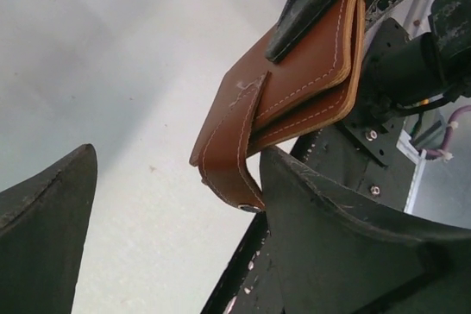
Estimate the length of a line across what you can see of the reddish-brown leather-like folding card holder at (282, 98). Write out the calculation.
Physical span ≈ 8.7 cm
Edges: (206, 184), (364, 6)
Span in pixels = √((364 − 206)² + (184 − 6)²) = 238 px
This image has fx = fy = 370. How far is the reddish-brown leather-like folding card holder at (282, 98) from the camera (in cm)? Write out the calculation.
Distance from the camera = focal length × physical span / span in pixels = 370 × 8.7 / 238 = 13.5 cm
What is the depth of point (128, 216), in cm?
25.1
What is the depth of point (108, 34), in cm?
29.2
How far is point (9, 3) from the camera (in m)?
0.266
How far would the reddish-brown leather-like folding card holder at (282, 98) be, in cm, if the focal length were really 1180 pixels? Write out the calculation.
Distance from the camera = focal length × physical span / span in pixels = 1180 × 8.7 / 238 = 43.1 cm
